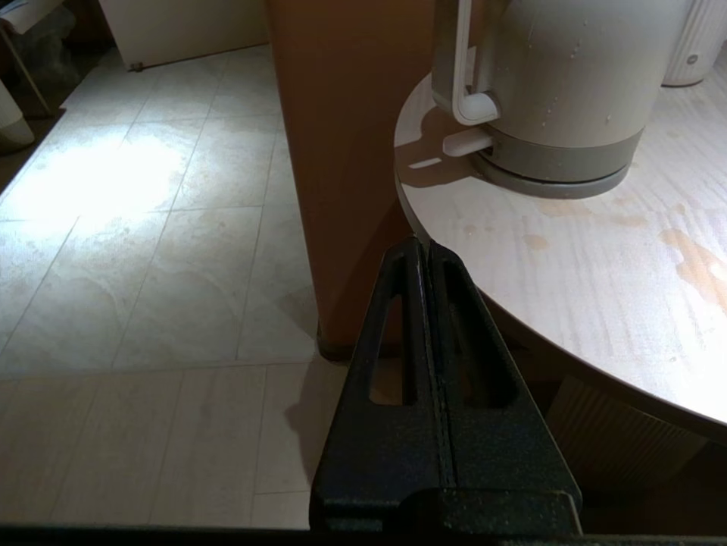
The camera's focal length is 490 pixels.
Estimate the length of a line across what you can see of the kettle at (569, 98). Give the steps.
Actual size ≈ 16.4 cm
Edge pixels: (434, 98), (655, 98)
Apparent size = 655 - 434 = 221 px
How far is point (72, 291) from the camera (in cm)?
135.1
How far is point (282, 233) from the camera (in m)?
1.47
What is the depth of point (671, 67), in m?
0.51
